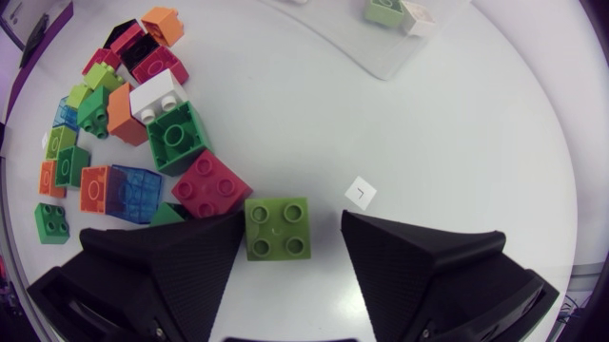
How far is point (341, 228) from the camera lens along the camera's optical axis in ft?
0.363

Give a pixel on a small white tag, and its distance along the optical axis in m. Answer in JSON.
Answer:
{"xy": [360, 193], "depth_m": 0.126}

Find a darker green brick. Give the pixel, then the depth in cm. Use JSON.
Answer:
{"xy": [178, 136], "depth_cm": 11.4}

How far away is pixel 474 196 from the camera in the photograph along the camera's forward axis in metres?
0.129

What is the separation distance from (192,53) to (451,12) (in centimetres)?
34.0

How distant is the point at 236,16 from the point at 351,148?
0.155 metres

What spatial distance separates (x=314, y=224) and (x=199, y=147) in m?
0.076

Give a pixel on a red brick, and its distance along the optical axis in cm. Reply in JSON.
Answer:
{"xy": [210, 185], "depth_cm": 10.4}

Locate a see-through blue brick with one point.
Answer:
[133,193]

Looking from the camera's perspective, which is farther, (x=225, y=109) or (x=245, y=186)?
(x=225, y=109)

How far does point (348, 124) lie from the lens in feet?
0.449

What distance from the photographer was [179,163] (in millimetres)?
107

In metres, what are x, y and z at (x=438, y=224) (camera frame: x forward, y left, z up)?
(0.123, -0.099, -0.045)

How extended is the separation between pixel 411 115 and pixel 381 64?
0.048 m

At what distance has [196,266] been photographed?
0.063 meters

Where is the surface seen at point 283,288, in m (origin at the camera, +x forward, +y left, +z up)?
(0.110, 0.007, -0.074)

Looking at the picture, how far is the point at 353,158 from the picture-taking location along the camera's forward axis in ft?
0.431

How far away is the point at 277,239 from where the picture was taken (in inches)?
3.88

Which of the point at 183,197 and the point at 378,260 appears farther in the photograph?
the point at 183,197

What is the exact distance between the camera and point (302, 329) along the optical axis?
0.103 meters

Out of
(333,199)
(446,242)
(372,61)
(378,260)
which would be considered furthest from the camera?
(372,61)
